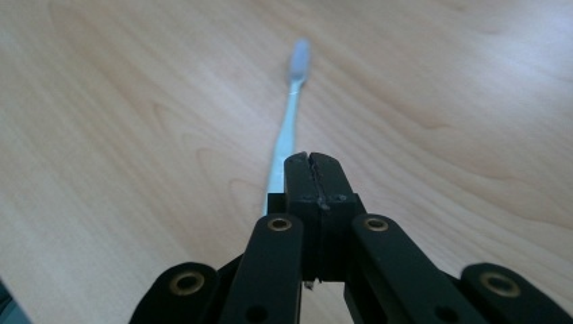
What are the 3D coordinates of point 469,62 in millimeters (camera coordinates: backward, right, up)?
(-215, 136, 73)

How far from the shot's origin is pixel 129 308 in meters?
0.157

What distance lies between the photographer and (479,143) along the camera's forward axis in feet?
0.637

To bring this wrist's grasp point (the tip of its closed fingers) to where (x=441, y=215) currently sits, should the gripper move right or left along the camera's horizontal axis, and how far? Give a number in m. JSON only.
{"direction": "right", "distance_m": 0.086}

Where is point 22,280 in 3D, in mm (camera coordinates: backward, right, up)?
(-161, -145, -65)

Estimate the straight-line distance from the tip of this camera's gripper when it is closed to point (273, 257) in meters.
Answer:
0.055

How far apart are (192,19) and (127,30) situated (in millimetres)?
48

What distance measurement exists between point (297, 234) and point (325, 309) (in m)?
0.114

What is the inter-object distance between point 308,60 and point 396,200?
11.5 cm

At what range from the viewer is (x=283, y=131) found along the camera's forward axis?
194mm

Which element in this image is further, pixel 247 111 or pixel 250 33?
pixel 250 33

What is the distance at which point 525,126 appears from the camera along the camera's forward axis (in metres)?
0.199

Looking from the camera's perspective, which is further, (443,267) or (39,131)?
(39,131)

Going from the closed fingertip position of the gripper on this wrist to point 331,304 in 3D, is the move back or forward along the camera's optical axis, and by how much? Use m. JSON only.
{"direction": "forward", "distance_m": 0.048}

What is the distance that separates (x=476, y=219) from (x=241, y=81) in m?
0.175

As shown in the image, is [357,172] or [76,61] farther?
[76,61]

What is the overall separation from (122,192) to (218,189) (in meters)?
0.058

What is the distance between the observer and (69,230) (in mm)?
170

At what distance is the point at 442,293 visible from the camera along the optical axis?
5.1 centimetres

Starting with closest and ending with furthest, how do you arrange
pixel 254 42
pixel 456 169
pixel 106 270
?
pixel 106 270, pixel 456 169, pixel 254 42

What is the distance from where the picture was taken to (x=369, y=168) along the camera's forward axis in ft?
0.613

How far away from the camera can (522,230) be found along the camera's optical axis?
0.176 m

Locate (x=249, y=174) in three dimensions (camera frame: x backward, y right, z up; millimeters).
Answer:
(-184, -23, -8)

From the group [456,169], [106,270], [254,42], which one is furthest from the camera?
[254,42]

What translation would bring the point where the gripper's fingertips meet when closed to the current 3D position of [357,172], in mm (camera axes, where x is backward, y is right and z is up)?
(-73, 36, 0)

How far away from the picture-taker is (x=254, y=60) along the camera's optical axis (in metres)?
0.212

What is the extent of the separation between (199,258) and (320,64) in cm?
15.3
